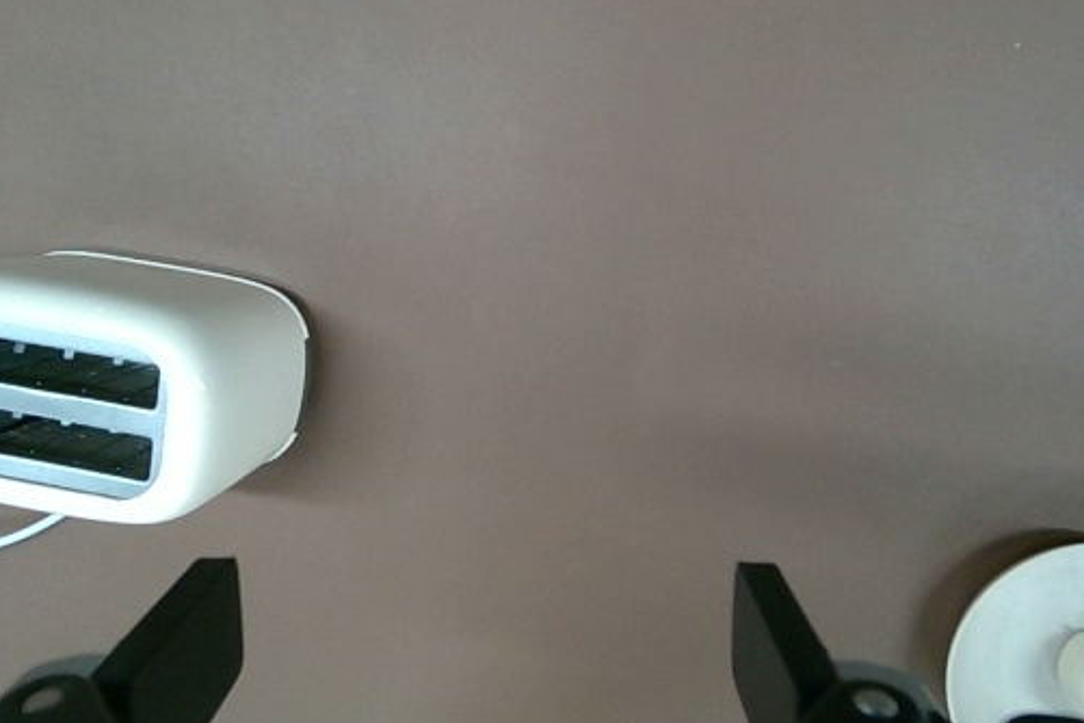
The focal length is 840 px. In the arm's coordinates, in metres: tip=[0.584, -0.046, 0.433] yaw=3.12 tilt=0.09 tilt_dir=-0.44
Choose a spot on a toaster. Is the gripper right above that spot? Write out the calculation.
Toaster: at (78, 395)
Where the gripper would land: (574, 349)
Error right in the picture ≈ -0.276 m
Error up in the picture ≈ -0.005 m
Picture right, in the arm's axes = (cos(yaw), sin(yaw)) = (cos(3.12), sin(3.12)) = (-1.000, 0.022)
Picture up, in the arm's axes = (-sin(yaw), cos(yaw)) = (-0.022, -1.000)
Move = error right × picture right + error up × picture up = -0.276 × (-1.000, 0.022) + (-0.005) × (-0.022, -1.000) = (0.276, -0.001) m
Target = tip + move = (0.584, -0.046) + (0.276, -0.001) = (0.860, -0.047) m
Length of the move = √(0.276² + (-0.001)²) = 0.276 m
Lined up (within 0.02 m)? 0.276 ≥ 0.02, so no
